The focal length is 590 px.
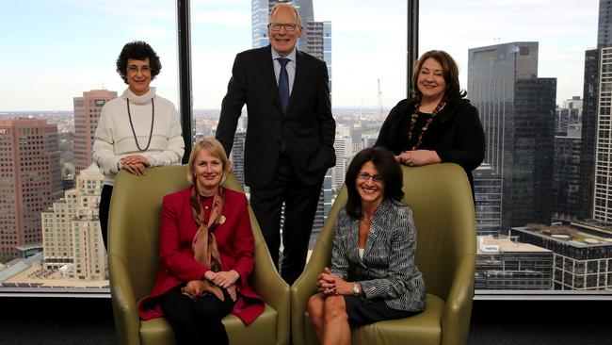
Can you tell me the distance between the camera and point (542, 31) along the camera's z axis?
346cm

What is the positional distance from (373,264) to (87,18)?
2.28 metres

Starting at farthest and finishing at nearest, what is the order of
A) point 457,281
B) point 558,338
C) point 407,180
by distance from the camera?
point 558,338, point 407,180, point 457,281

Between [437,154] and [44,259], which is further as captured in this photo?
[44,259]

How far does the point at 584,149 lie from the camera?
11.6ft

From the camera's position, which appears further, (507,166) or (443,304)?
(507,166)

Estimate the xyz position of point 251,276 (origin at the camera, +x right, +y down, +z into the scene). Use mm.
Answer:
(-234, 449, 2562)

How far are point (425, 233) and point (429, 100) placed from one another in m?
0.62

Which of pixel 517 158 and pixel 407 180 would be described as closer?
pixel 407 180

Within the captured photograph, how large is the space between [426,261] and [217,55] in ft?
5.67

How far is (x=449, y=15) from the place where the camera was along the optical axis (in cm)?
347

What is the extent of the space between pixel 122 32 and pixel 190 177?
1.39 metres

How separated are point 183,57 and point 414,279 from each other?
6.31ft

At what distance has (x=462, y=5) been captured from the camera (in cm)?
346

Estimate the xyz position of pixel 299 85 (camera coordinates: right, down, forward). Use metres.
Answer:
(-0.03, -0.43, 2.93)

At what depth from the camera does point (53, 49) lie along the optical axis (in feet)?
11.5

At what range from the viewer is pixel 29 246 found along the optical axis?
11.7ft

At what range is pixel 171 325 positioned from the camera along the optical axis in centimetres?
226

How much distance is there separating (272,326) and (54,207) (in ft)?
6.19

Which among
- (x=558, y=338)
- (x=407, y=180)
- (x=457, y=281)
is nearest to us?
(x=457, y=281)

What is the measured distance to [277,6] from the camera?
2846 millimetres

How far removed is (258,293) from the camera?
2514 mm

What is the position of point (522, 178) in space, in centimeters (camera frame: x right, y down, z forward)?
(129, 4, 355)
